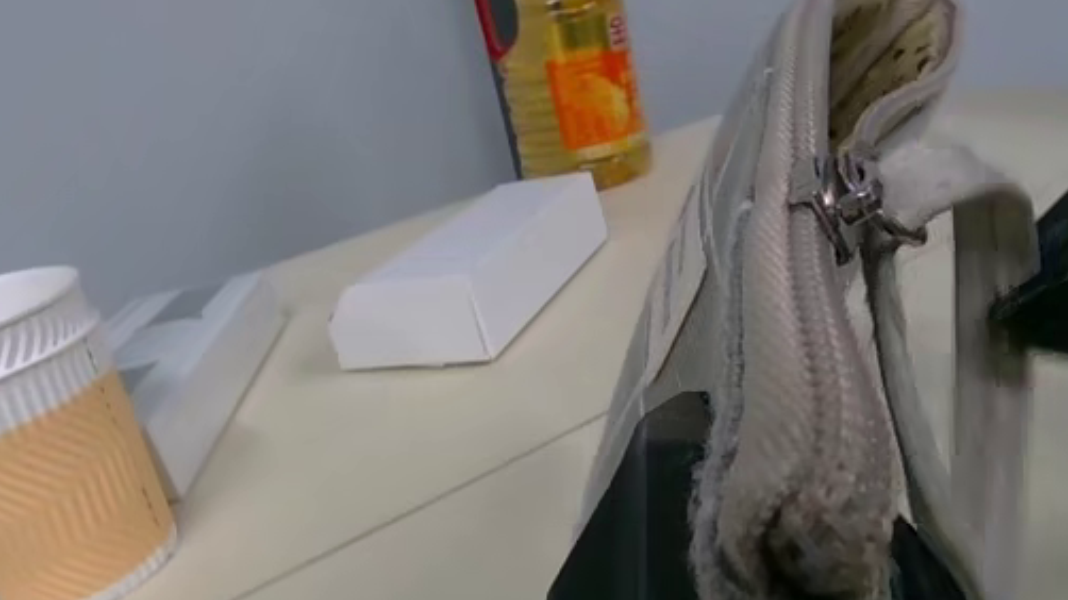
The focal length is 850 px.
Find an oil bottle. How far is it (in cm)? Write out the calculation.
Position in the image: (566, 67)
Edge pixels: (483, 28), (621, 2)
Apparent size = sqrt((621 - 483)^2 + (28 - 2)^2) = 140 px
Actual size: about 9.8 cm
Depth = focal length * actual size / apparent size = 850 * 9.8 / 140 = 59.5 cm
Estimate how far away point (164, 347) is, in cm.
37.6
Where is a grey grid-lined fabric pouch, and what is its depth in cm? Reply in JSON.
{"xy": [818, 173], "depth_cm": 8.7}
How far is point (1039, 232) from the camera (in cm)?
11.0
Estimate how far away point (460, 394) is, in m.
0.35
